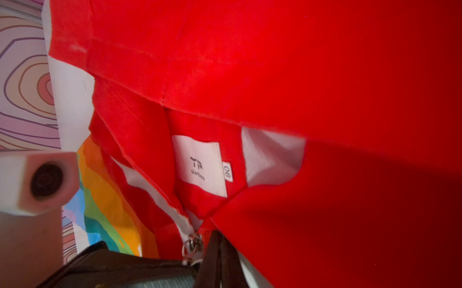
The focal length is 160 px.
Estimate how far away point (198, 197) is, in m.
0.109
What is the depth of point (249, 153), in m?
0.078
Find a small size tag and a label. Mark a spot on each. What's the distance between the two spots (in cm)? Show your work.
Small size tag: at (227, 165), depth ≈ 9.0 cm
Label: at (198, 156), depth ≈ 10.2 cm
Difference in the image plane ≈ 1.8 cm
Depth difference = 10.2 - 9.0 = 1.2 cm
Total distance = sqrt(difference in the image plane^2 + depth difference^2) = sqrt(1.8^2 + 1.2^2) = 2.2 cm
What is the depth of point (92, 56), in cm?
10.2
